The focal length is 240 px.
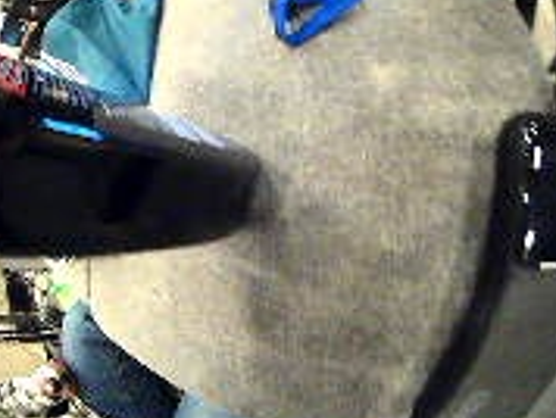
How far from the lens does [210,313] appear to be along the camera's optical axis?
15.9 centimetres

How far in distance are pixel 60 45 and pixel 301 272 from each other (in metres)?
0.335

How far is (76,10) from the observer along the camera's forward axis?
13.8 centimetres

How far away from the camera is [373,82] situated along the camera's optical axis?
0.123 m

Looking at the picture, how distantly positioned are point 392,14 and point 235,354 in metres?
0.247

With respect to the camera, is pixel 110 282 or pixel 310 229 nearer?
pixel 310 229

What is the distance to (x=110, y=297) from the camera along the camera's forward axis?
8.20 inches

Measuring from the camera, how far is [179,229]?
97 millimetres

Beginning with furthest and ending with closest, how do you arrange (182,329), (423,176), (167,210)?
(182,329), (423,176), (167,210)

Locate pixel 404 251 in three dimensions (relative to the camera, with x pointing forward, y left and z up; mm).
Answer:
(119, -65, -24)

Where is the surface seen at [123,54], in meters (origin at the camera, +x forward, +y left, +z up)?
(0.176, 0.161, 0.157)

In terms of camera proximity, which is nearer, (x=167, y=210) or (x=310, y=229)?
(x=167, y=210)

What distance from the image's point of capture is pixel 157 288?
0.586 ft

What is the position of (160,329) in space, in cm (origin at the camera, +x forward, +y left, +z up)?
(17.7, 9.1, -10.6)

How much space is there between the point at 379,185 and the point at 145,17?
28.5cm

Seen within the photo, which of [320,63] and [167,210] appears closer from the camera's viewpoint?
[167,210]

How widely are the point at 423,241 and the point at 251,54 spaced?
166 mm

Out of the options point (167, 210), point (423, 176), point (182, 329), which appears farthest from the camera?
point (182, 329)

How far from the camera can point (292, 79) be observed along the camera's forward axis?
0.140m

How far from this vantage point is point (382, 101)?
122mm

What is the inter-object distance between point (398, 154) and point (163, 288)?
0.188m

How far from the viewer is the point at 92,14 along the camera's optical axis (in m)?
0.154

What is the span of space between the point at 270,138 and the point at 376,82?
0.244ft
